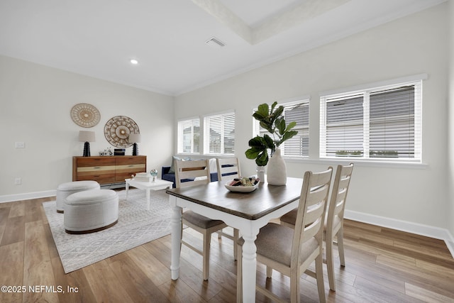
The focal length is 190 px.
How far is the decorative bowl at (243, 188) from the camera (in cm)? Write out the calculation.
Endpoints: (225, 187), (258, 187)
Physical size ≈ 24.4 cm
Size in pixels = 258 − 225 = 33 px
Distance from the camera = focal length × physical size / size in pixels = 190 × 24.4 / 33 = 140.5 cm
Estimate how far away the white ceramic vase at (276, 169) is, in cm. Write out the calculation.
Endpoints: (277, 148), (276, 185)
Physical size ≈ 33.6 cm
Size in pixels = √((277 − 276)² + (185 − 148)²) = 37 px
Distance from the camera = focal length × physical size / size in pixels = 190 × 33.6 / 37 = 172.5 cm
